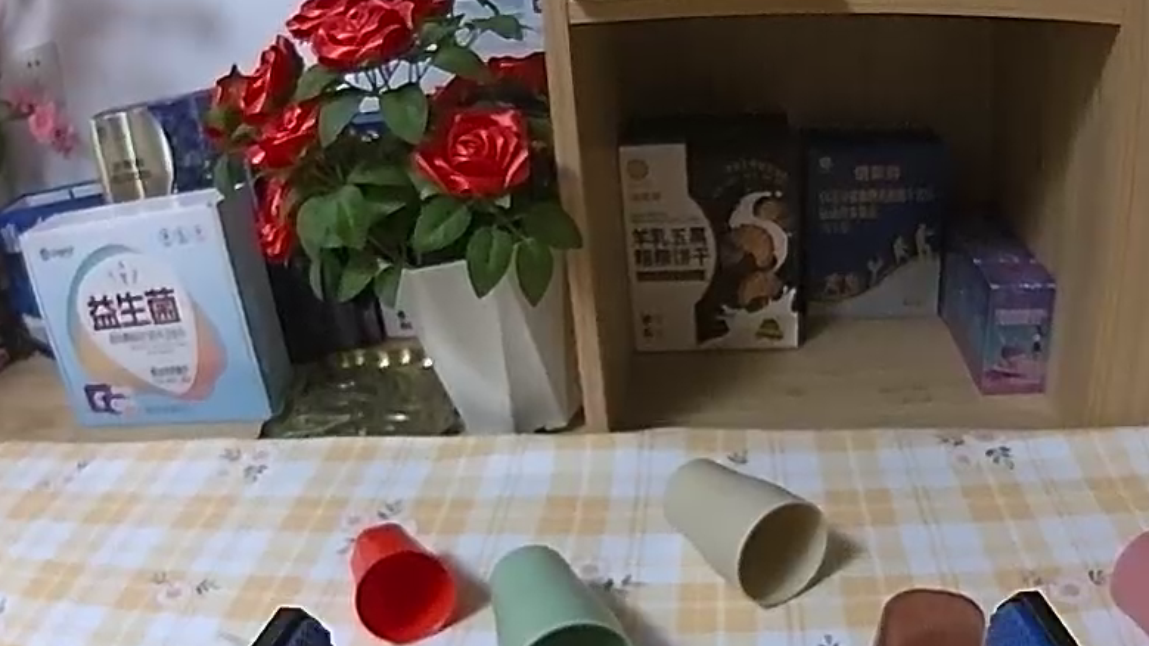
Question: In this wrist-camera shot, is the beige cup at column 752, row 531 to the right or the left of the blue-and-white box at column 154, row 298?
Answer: Right

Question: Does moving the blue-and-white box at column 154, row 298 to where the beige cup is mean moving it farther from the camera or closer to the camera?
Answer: Closer

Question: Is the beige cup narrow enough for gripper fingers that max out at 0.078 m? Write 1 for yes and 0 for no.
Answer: 1

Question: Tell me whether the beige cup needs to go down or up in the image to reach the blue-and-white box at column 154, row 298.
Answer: Up

